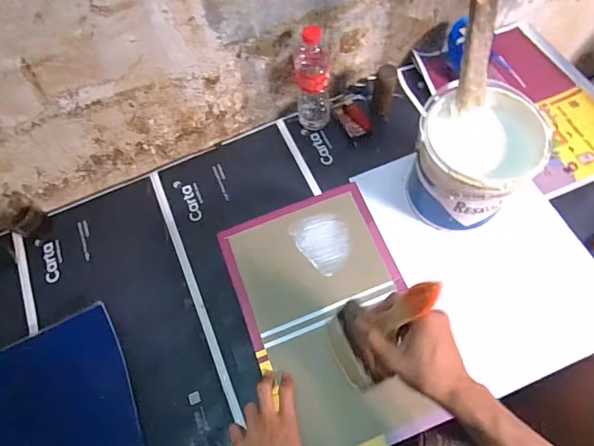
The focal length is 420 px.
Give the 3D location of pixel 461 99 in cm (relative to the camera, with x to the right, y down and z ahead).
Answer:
(25.4, -18.9, 63.9)

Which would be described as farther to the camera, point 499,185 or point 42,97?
point 42,97

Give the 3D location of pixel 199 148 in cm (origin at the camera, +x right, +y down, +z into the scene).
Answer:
(-21.1, -16.1, 90.1)

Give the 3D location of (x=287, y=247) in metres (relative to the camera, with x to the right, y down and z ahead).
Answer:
(-0.014, 0.037, 0.637)

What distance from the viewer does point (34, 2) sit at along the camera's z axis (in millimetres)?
550

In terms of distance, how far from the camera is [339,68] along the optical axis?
2.846 ft

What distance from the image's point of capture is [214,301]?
74.7 cm

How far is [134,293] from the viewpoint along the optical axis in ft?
2.52

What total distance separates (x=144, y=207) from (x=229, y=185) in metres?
0.18

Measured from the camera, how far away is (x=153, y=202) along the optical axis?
84.2 centimetres

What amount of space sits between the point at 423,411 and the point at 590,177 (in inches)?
22.89

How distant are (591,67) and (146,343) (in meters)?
1.55

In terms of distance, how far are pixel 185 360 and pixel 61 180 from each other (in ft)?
1.43

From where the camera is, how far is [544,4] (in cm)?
98.6

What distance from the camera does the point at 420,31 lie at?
34.94 inches

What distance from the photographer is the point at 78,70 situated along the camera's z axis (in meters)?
0.65

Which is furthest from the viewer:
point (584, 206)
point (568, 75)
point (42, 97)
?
point (568, 75)

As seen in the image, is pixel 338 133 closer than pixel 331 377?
No

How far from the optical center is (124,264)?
80.0 centimetres

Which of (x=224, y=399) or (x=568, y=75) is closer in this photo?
(x=224, y=399)

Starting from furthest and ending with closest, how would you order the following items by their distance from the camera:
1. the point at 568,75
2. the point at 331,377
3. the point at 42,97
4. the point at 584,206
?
1. the point at 568,75
2. the point at 584,206
3. the point at 42,97
4. the point at 331,377

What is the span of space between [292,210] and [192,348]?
0.30m

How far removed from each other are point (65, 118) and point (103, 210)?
206mm
